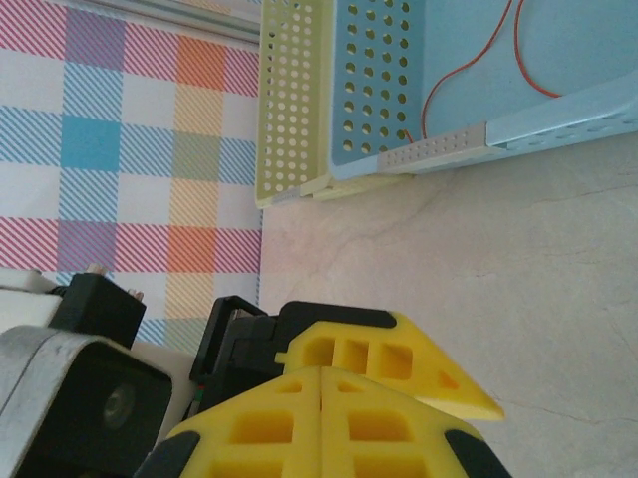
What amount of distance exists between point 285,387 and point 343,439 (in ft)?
0.072

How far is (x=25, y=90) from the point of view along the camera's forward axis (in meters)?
0.618

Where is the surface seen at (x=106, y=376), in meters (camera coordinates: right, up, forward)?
(-0.050, -0.033, 0.093)

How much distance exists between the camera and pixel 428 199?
1.049 feet

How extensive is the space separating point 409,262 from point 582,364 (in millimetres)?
154

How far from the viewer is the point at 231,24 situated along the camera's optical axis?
0.722m

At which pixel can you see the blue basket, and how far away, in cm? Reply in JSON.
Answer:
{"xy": [449, 60], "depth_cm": 29.5}

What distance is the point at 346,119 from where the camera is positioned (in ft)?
0.964

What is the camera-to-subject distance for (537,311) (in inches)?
9.00

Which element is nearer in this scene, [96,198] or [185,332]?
[96,198]

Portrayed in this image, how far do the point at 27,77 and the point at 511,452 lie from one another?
2.607 ft

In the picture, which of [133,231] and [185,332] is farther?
[185,332]

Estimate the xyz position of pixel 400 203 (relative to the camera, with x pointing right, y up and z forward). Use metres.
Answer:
(0.077, 0.033, 0.353)

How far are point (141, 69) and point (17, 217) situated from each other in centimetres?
32.2

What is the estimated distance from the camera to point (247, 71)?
2.511 feet

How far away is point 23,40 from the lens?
0.613 m

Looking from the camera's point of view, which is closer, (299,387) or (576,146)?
(299,387)

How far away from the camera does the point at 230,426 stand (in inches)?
2.58
